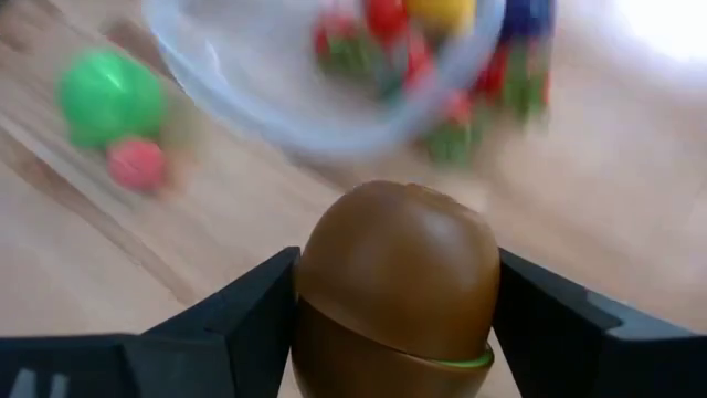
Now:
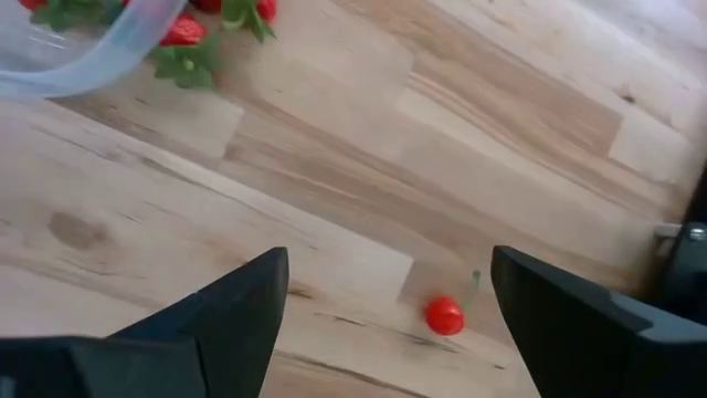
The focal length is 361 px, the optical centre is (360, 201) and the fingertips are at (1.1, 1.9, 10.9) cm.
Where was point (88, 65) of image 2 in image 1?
[365, 129]
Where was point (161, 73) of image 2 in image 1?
[419, 144]
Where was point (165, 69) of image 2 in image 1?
[423, 140]
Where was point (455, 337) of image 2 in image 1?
out of view
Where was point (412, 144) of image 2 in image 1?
out of view
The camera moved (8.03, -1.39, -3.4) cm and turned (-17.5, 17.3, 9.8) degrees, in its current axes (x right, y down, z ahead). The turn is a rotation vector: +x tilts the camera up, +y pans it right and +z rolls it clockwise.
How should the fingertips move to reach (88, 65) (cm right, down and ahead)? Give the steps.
In image 1: (365, 129)
Lens distortion: small
Without the rotation = (365, 129) rotated by (17.5, -17.3, -9.8) degrees = (221, 6)
Shift in x = 221 - 88 = 133 px
Pixels from centre = 221 - 360 = -139 px
Depth = (focal length × move right - pixels from centre × move ahead) / shift = (361 × 8.03 - (-139) × (-3.4)) / 133 = (2898.83 - 472.6) / 133 = 2426.23 / 133 = 18.2 cm
Right of the camera ≈ -13.9 cm
Down from the camera ≈ -7.0 cm
Offset = (right, down, depth) - fingertips = (-13.9, -7.0, 18.2) - (1.1, 1.9, 10.9) = (-15.0, -8.9, 7.3) cm
Would the fingertips close on that exact spot? no
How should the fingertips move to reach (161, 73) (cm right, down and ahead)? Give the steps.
In image 1: (419, 144)
Lens distortion: small
Without the rotation = (419, 144) rotated by (17.5, -17.3, -9.8) degrees = (287, 20)
Shift in x = 287 - 161 = 126 px
Pixels from centre = 287 - 360 = -73 px
Depth = (focal length × move right - pixels from centre × move ahead) / shift = (361 × 8.03 - (-73) × (-3.4)) / 126 = (2898.83 - 248.2) / 126 = 2650.63 / 126 = 21.0 cm
Right of the camera = (x - centre x) × depth / focal length = (161 - 360) × 21.0 / 361 = -11.6 cm
Down from the camera = (y - centre y) × depth / focal length = (73 - 201) × 21.0 / 361 = -7.4 cm
Offset = (right, down, depth) - fingertips = (-11.6, -7.4, 21.0) - (1.1, 1.9, 10.9) = (-12.7, -9.3, 10.1) cm
Would the fingertips close on that exact spot? no
